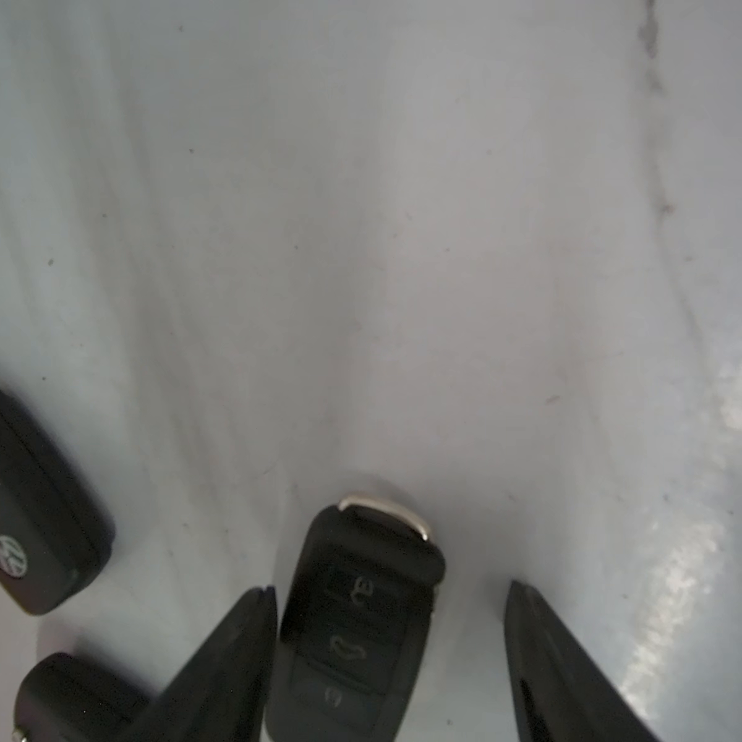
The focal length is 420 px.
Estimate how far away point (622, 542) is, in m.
0.087
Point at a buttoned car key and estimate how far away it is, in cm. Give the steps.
Location: (355, 627)
Opposite edges: (285, 609), (424, 645)
Size in pixels = √((424 - 285)² + (645 - 609)²) = 144 px
True size ≈ 3.2 cm
Depth = focal length × true size / size in pixels = 420 × 3.2 / 144 = 9.3 cm
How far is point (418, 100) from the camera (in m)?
0.082
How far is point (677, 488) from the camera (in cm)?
8.2
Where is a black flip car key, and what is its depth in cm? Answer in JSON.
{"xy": [25, 514], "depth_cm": 11.6}
